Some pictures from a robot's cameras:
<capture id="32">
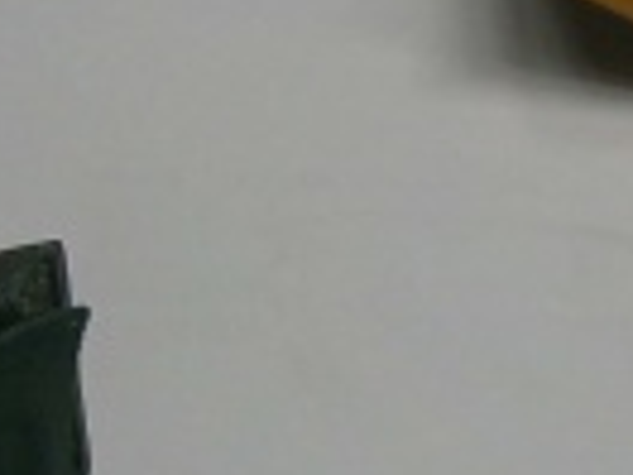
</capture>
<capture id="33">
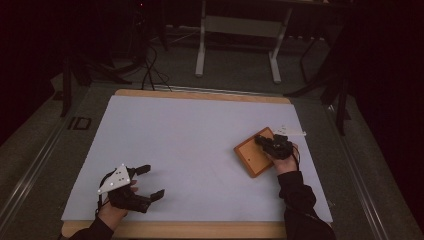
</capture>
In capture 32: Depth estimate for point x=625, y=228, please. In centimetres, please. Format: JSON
{"estimate_cm": 29.4}
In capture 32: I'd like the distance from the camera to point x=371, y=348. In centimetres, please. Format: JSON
{"estimate_cm": 24.4}
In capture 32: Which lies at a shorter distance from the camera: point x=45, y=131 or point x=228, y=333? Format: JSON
{"estimate": "point x=228, y=333"}
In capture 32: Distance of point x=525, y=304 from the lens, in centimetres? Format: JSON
{"estimate_cm": 26.1}
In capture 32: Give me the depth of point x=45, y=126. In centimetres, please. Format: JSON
{"estimate_cm": 32.3}
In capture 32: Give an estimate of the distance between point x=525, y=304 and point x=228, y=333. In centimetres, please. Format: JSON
{"estimate_cm": 7.4}
